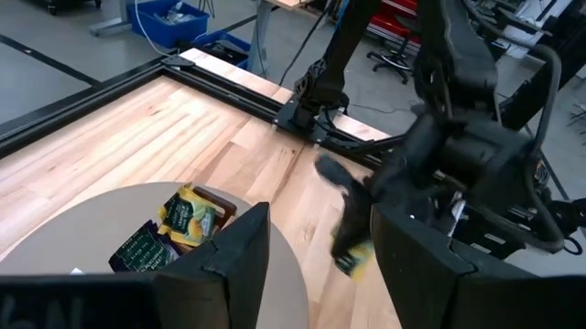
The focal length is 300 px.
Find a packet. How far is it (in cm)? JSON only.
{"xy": [188, 211], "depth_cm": 38.9}
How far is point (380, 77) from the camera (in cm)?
355.7
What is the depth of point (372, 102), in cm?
297.9
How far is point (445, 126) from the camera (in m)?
0.30
